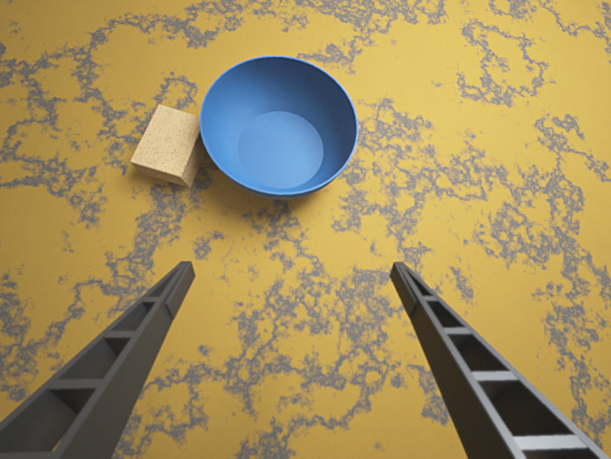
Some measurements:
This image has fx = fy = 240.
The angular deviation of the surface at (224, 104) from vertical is 24 deg.
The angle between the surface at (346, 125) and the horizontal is 73 deg.
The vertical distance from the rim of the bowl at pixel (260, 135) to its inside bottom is 2.0 inches.
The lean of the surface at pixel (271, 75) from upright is 17 deg.
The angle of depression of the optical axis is 76 deg.
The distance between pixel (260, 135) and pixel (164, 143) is 4.1 inches.
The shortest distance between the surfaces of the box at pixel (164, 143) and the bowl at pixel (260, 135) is 0.4 inches.
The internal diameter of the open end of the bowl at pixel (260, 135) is 6.1 inches.
